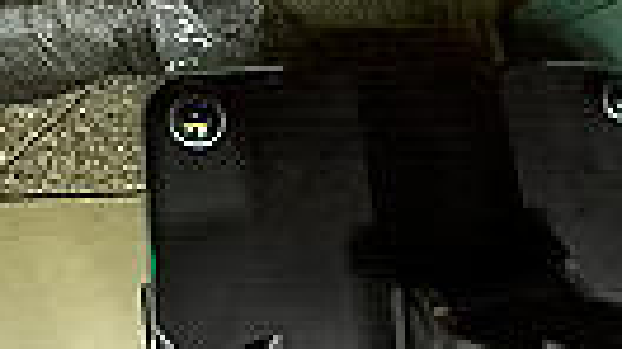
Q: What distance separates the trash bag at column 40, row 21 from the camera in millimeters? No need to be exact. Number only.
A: 460
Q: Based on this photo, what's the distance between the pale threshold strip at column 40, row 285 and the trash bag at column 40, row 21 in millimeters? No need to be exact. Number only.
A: 393
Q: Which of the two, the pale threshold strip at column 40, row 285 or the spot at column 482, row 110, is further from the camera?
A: pale threshold strip at column 40, row 285
